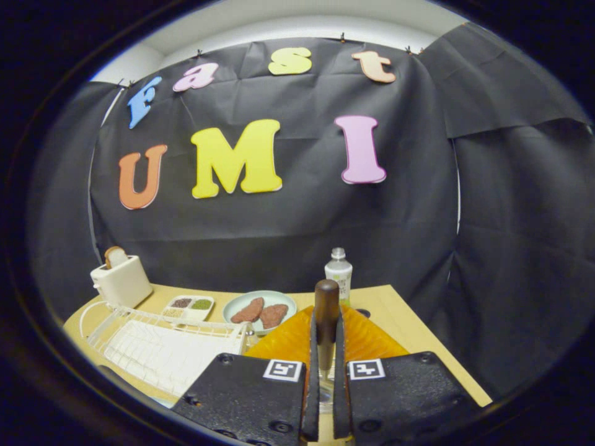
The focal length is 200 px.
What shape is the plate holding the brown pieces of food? The plate is round.
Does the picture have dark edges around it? Yes, the corners and edges are dark, as in a fisheye view.
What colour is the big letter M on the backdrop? Yellow
Which one is less deep in the scene, the pale green plate at (235,305) or the small bottle at (338,272)? Format: JSON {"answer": "small bottle"}
